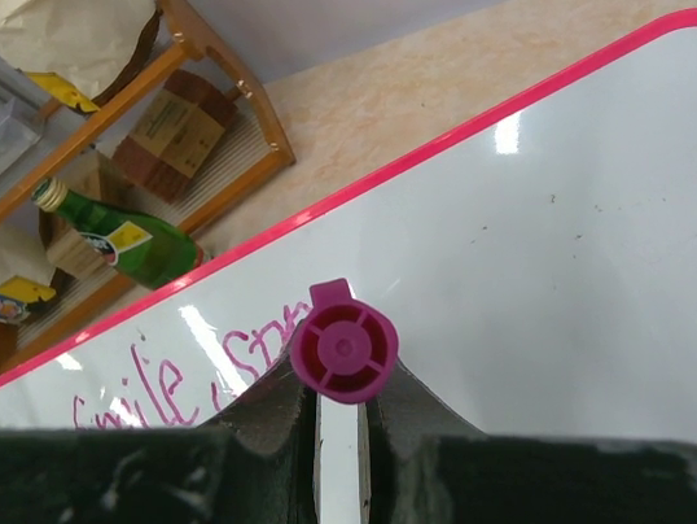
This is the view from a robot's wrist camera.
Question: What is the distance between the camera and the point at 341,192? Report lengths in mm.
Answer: 207 mm

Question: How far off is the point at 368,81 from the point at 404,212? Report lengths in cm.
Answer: 41.4 cm

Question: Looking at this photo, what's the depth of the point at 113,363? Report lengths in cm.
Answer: 25.9 cm

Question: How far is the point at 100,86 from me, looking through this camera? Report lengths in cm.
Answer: 49.4 cm

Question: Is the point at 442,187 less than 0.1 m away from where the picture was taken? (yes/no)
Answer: no

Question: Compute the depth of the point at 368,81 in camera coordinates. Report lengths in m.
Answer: 0.572 m

